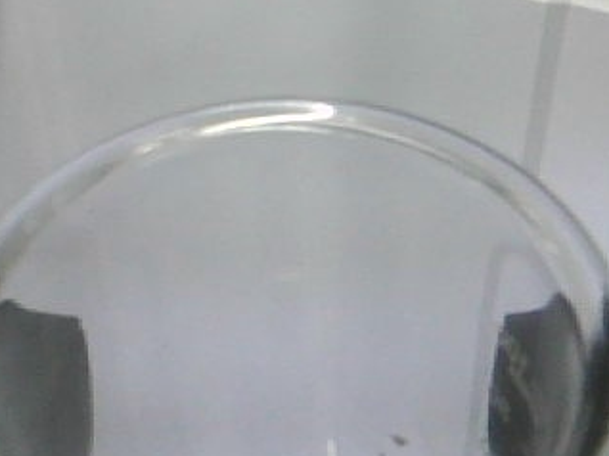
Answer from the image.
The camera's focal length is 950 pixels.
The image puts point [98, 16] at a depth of 0.72 m.
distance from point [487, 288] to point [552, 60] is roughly 0.43 m
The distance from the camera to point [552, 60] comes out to 0.52 m.
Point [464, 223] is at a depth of 0.11 m.
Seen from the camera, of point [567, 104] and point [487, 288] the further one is point [567, 104].
